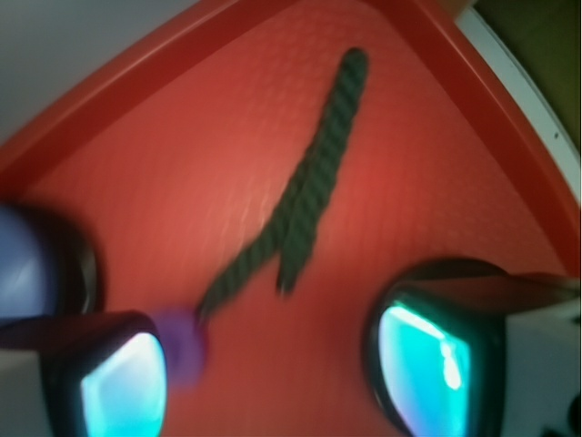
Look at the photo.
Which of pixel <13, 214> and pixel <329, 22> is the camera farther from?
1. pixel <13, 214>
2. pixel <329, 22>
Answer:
2
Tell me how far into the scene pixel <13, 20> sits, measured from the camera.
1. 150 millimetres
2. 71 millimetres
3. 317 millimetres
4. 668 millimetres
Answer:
1
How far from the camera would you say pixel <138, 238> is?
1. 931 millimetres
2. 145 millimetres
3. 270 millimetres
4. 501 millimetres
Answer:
2
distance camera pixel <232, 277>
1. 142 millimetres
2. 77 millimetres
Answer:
1
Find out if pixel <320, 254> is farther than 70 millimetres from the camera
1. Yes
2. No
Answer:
1
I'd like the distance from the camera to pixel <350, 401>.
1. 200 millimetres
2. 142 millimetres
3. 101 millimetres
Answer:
2
